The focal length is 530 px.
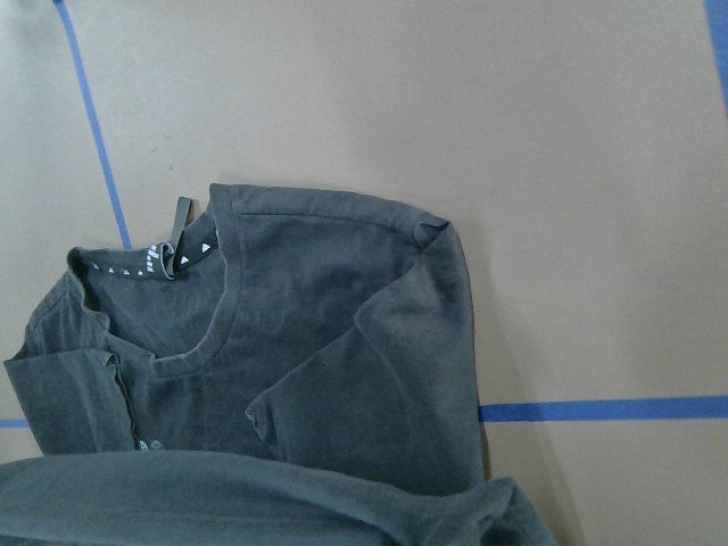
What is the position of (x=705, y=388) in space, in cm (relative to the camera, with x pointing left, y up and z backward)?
(-14.1, -4.9, -21.8)

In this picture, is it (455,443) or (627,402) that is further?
(455,443)

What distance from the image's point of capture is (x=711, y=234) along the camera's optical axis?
0.682ft

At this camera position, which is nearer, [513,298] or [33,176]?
[513,298]

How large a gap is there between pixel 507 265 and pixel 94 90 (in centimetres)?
34.2

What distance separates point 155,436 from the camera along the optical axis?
43.1 cm

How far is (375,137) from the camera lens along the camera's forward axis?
0.921ft

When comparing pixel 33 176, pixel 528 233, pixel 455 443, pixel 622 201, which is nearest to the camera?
pixel 622 201

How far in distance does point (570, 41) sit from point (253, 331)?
24.5 centimetres

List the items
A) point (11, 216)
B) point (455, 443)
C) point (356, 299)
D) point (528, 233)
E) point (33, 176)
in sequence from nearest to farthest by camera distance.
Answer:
1. point (528, 233)
2. point (455, 443)
3. point (356, 299)
4. point (33, 176)
5. point (11, 216)

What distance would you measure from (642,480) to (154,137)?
362 mm

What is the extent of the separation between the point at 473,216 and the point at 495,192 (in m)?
0.016

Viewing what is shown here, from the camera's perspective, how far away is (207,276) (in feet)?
1.182

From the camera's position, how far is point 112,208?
1.366 ft

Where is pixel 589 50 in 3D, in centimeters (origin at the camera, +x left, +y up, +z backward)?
(-9.4, 9.2, -22.0)

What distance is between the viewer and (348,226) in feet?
0.962

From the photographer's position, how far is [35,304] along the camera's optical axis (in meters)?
0.512

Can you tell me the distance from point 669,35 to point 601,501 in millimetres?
206

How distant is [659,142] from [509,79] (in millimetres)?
70

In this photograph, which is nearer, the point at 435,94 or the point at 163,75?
the point at 435,94

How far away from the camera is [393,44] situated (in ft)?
0.874

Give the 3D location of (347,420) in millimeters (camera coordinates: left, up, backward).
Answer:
(11, -89, -315)

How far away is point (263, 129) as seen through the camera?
32.1 centimetres
